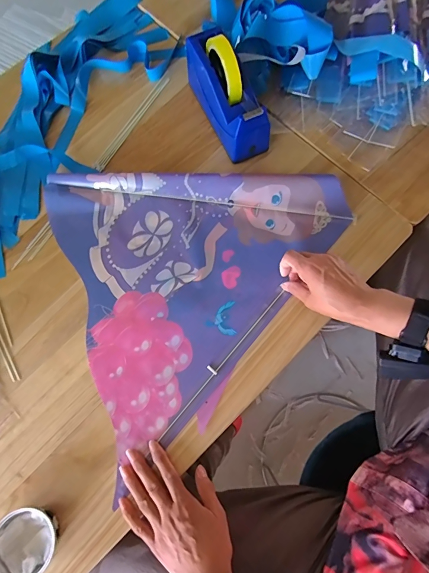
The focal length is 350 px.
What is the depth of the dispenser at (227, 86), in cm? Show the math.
Edges: (194, 34), (257, 155)
True size ~ 23.1 cm
Size in the image = sqrt((257 - 194)**2 + (155 - 34)**2) = 136 px
Depth = focal length * true size / size in the image = 350 * 23.1 / 136 = 59.4 cm
